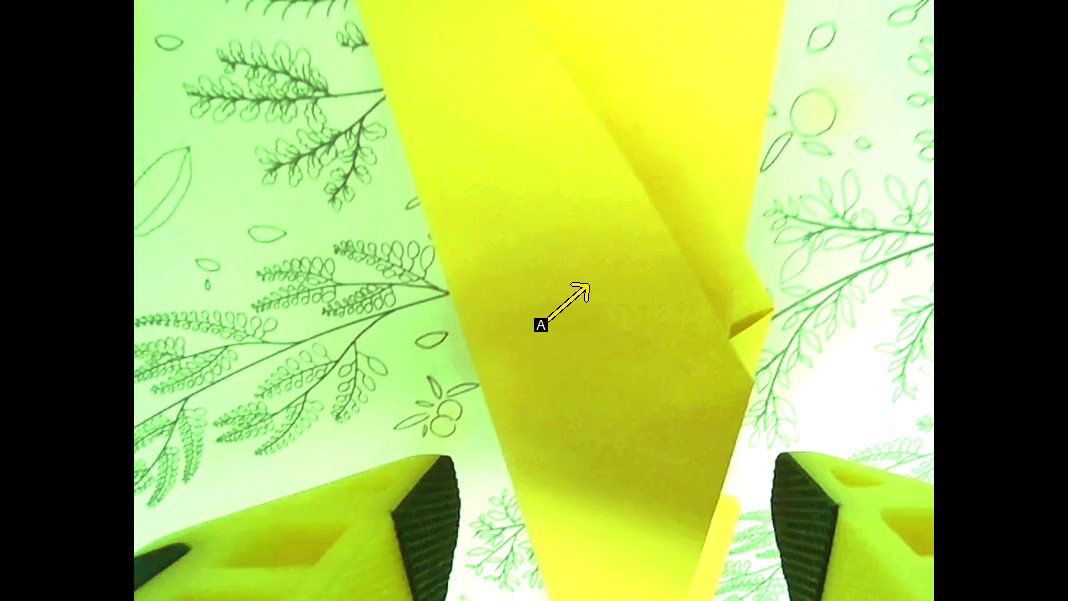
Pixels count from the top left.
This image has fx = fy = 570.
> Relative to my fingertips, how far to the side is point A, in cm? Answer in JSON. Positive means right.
{"right_cm": -0.5}
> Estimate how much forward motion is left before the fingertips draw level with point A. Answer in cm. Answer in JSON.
{"answer_cm": 1.5}
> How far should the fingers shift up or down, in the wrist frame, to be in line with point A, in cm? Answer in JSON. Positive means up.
{"up_cm": 2.8}
